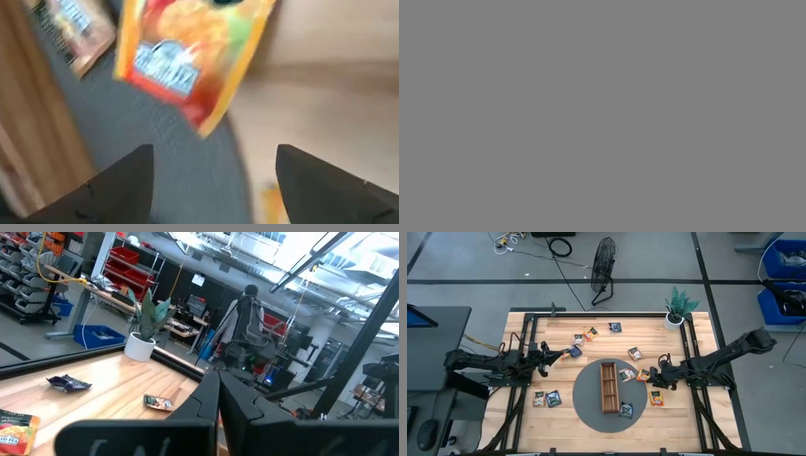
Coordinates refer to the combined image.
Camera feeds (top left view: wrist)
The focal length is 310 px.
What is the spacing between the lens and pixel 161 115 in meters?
0.16

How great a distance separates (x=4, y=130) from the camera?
200 millimetres

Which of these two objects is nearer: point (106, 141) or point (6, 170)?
point (106, 141)

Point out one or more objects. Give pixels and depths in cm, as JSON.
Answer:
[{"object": "orange square tea sachet", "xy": [196, 23], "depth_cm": 11.4}]

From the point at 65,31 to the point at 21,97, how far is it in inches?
2.74

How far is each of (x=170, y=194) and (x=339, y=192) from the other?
140 millimetres

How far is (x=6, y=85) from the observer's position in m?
0.20

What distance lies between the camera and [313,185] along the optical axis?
0.274ft

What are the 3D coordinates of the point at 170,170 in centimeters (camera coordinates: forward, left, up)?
(18.4, 1.8, -3.5)

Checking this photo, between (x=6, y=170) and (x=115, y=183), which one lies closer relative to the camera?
(x=115, y=183)

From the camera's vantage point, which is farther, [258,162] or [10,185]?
[10,185]

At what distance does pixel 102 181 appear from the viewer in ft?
0.24

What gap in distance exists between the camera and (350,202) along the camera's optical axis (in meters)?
0.07

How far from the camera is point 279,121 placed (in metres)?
0.12

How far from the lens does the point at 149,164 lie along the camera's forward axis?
9.1cm

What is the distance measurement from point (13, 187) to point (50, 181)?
7.5cm

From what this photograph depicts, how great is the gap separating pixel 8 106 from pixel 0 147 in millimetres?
82

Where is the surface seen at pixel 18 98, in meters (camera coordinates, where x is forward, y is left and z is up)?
(0.204, 0.125, 0.009)
